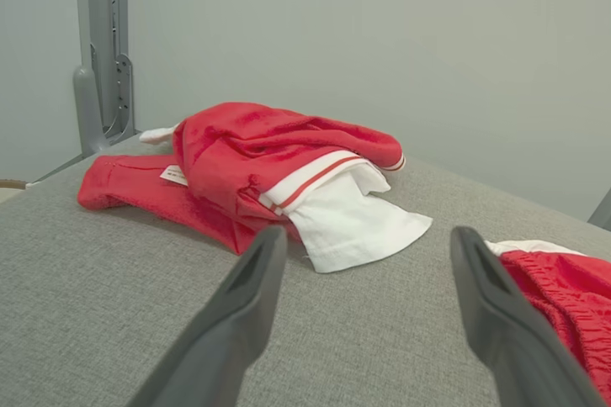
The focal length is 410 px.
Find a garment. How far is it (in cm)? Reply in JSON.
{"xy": [274, 166], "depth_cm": 26.8}
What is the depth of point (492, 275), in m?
0.089
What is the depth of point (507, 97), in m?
0.703
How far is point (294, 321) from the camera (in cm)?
23.9
